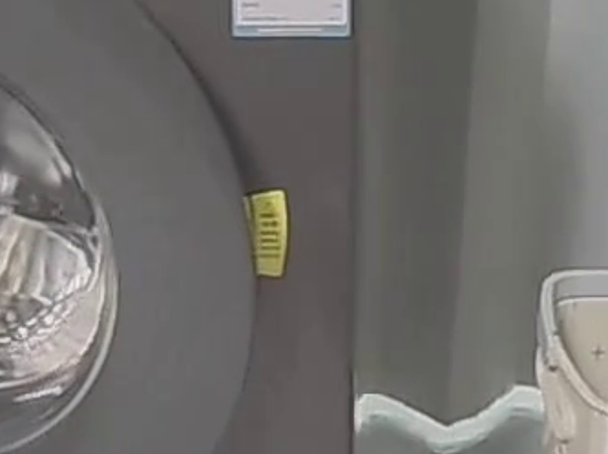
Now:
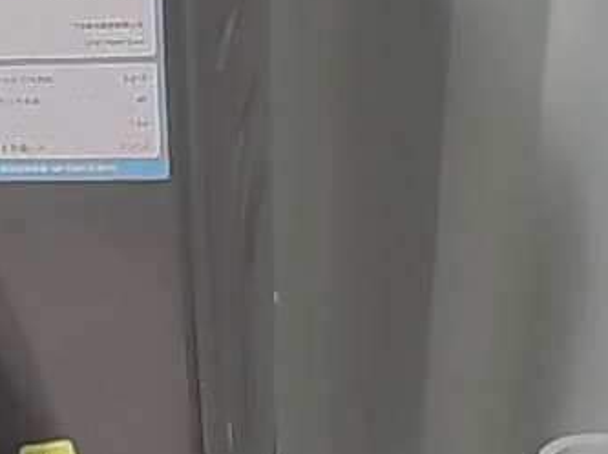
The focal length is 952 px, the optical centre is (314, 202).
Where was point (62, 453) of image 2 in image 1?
[277, 198]
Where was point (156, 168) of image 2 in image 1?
[343, 30]
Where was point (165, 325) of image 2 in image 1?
[342, 118]
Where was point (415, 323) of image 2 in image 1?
[448, 222]
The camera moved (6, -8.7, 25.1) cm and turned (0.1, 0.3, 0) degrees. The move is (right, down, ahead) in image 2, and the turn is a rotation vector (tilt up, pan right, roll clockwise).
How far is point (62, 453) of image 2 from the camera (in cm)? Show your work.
Match in image 1: (277, 198)
Lens distortion: too large to triangulate
Estimated depth: about 31.2 cm
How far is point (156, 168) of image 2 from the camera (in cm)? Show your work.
Match in image 1: (343, 30)
Lens distortion: small
Corrected for the turn = (343, 30) rotated by (-0.1, -0.3, 0) degrees = (338, 32)
Disparity in x = 338 - 156 = 182 px
Pixels from centre = 338 - 314 = 24 px
Depth = (focal length * move right - pixels from centre * move ahead) / disparity = (952 * 6 - 24 * 25.1) / 182 = (5712 - 602.4) / 182 = 5109.6 / 182 = 28.1 cm
